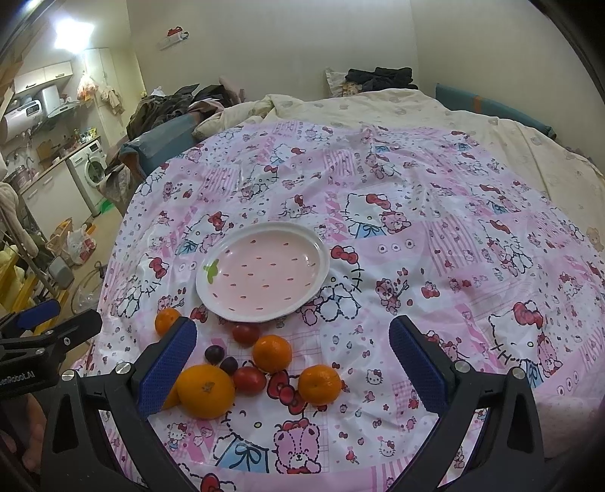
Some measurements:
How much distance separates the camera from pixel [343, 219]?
That's 41.4 cm.

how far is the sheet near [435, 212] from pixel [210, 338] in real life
The distance is about 40.7 cm.

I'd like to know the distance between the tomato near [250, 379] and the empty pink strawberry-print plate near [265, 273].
Around 17.3 cm, point to point.

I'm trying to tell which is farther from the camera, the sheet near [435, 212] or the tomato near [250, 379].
The sheet sits farther back.

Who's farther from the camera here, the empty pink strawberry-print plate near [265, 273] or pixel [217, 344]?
It would be the empty pink strawberry-print plate near [265, 273].

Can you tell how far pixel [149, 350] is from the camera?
That's 7.6 cm.

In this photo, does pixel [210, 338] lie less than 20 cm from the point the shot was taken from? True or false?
false

